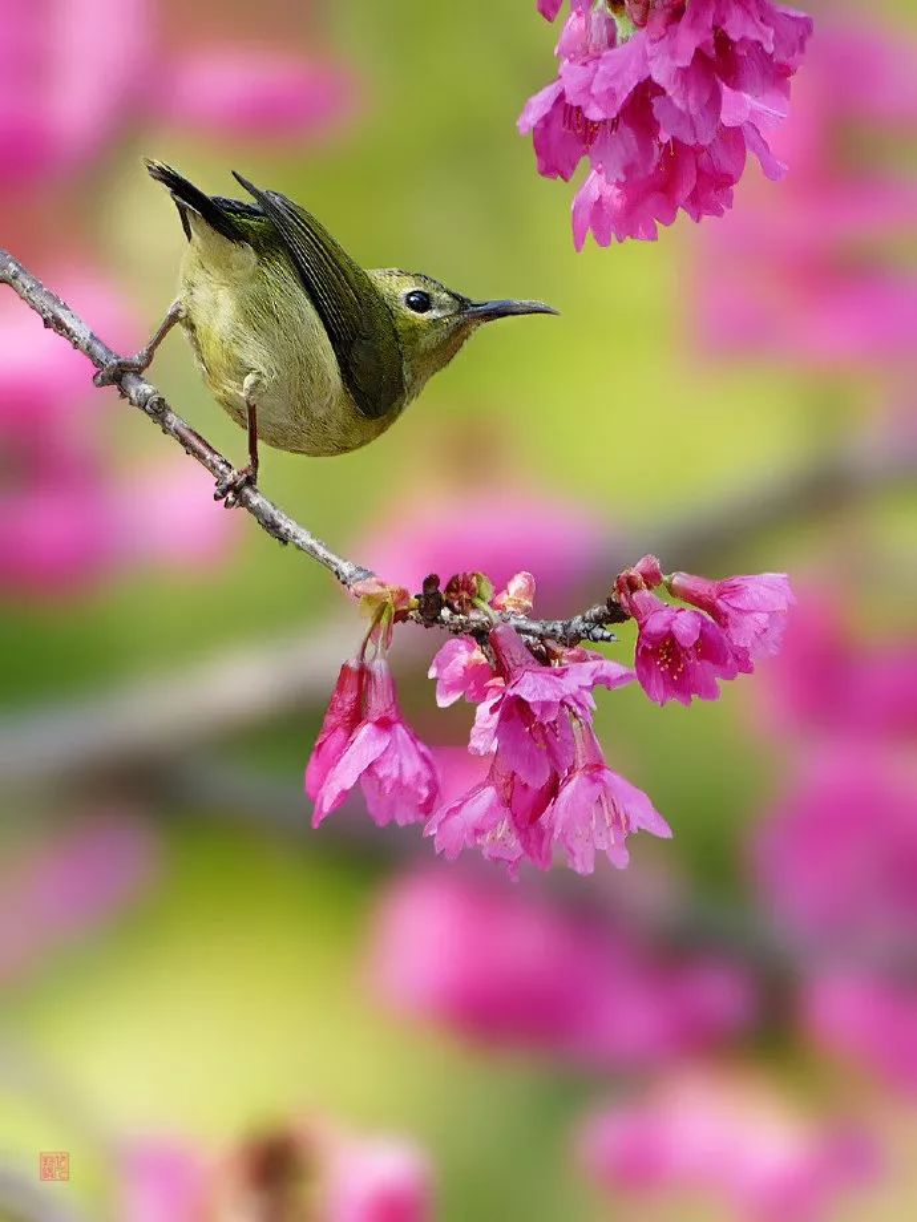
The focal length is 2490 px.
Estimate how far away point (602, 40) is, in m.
0.37
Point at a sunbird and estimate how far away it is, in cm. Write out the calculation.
Location: (305, 324)
Endpoints: (181, 272), (428, 376)
Size in the image = sqrt((428 - 181)^2 + (376 - 272)^2) = 268 px
Real size: about 5.2 cm
Distance = focal length * real size / size in the image = 2490 * 5.2 / 268 = 48.3 cm
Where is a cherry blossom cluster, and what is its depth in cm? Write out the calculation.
Location: (533, 712)
Endpoints: (310, 792), (784, 620)
Size in the image = sqrt((784 - 310)^2 + (792 - 620)^2) = 504 px
Real size: about 7.7 cm
Distance = focal length * real size / size in the image = 2490 * 7.7 / 504 = 38.0 cm
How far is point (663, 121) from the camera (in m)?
0.36
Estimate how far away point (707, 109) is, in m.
0.37
